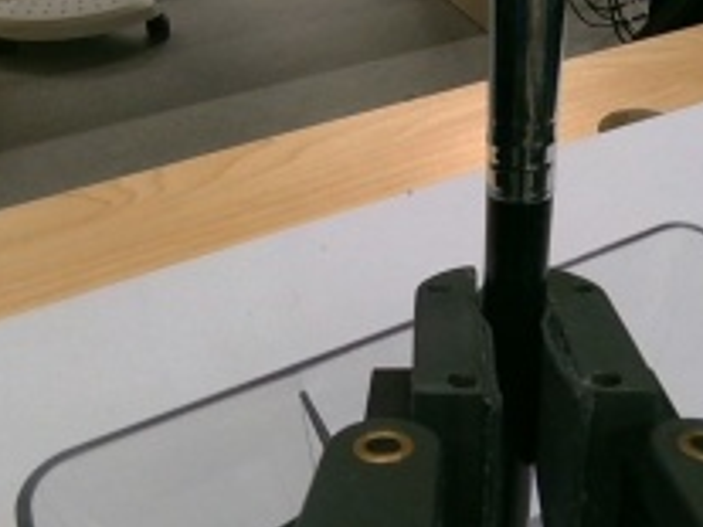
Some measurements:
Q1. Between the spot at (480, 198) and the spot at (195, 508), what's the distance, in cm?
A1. 21.2 cm

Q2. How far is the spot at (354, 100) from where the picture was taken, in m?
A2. 1.539 m

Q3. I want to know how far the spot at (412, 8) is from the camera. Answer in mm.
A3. 1843 mm

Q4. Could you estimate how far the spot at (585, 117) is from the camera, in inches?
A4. 15.3 in

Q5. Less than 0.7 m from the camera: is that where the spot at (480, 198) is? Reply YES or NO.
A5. YES

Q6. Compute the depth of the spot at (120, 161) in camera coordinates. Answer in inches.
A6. 56.2 in

